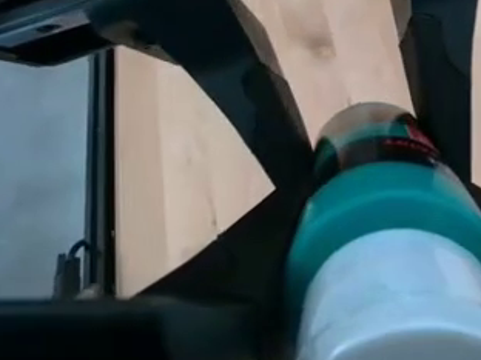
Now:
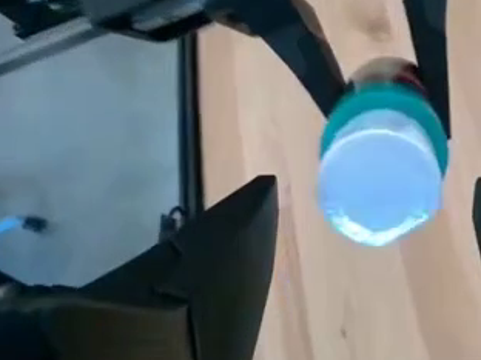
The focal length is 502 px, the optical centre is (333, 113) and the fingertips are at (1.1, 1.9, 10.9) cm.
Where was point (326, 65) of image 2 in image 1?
[283, 113]
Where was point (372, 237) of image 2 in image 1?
out of view
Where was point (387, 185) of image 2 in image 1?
out of view
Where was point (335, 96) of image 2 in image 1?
[300, 171]
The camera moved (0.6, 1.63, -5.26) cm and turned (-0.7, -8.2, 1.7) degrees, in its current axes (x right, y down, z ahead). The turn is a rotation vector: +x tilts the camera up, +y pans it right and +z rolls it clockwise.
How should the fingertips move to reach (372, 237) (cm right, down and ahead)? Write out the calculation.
Match in image 1: out of view, so can't triangulate
Depth by eye ~ 10.9 cm
Right of the camera = (x - centre x) * depth / focal length = (372 - 333) * 10.9 / 502 = 0.8 cm
Down from the camera = (y - centre y) * depth / focal length = (237 - 113) * 10.9 / 502 = 2.7 cm
Offset = (right, down, depth) - fingertips = (0.8, 2.7, 10.9) - (1.1, 1.9, 10.9) = (-0.3, 0.8, 0.0) cm
Would closing now pinch that exact spot? yes
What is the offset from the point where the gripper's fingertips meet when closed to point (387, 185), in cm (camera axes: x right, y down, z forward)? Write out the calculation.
Match in image 1: out of view, so can't triangulate
Depth by eye ~ 10.6 cm
Right of the camera = (x - centre x) * depth / focal length = (387 - 333) * 10.6 / 502 = 1.1 cm
Down from the camera = (y - centre y) * depth / focal length = (185 - 113) * 10.6 / 502 = 1.5 cm
Offset = (right, down, depth) - fingertips = (1.1, 1.5, 10.6) - (1.1, 1.9, 10.9) = (0.0, -0.4, -0.3) cm
Would closing now pinch that exact spot? yes
